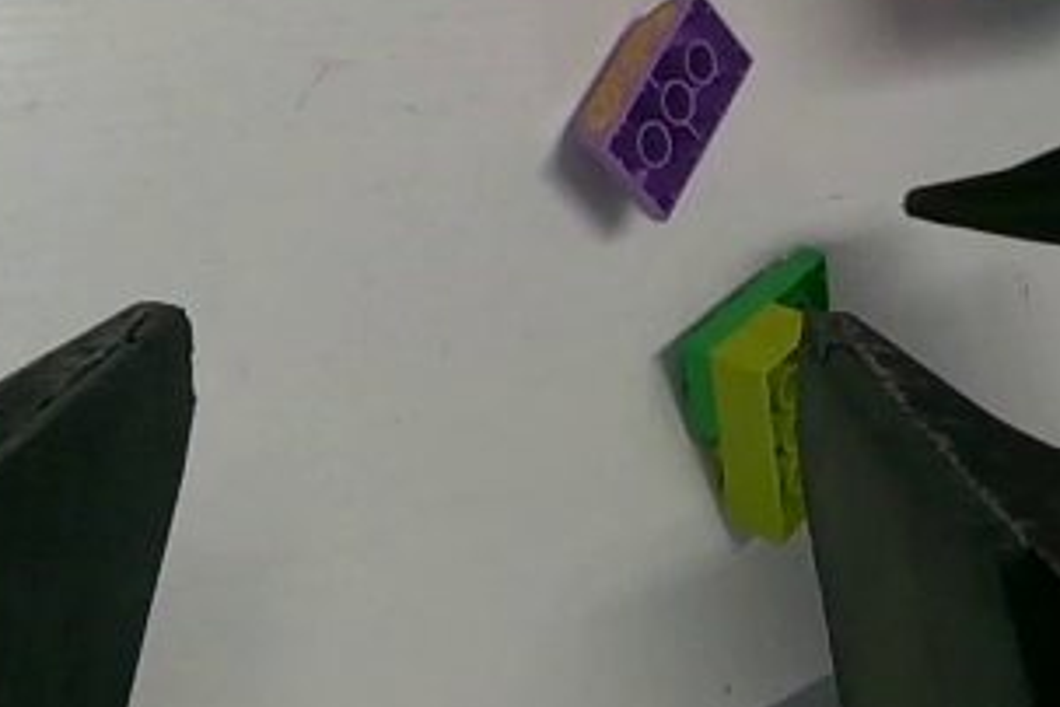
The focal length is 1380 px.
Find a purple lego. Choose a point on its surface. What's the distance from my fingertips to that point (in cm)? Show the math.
Where the fingertips would meet: at (487, 339), depth ≈ 14.9 cm
Purple lego: at (662, 103), depth ≈ 38.8 cm
Ahead = object depth − fingertip depth = 38.8 − 14.9 = 23.9 cm
Right of the fingertips ≈ 4.1 cm
Down from the fingertips ≈ -4.0 cm
Straight-line distance = √(ahead² + right² + down²) = √(23.9² + 4.1² + (-4.0)²) = 24.6 cm
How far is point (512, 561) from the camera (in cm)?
36.9
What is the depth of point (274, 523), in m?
0.32
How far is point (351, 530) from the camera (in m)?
0.34
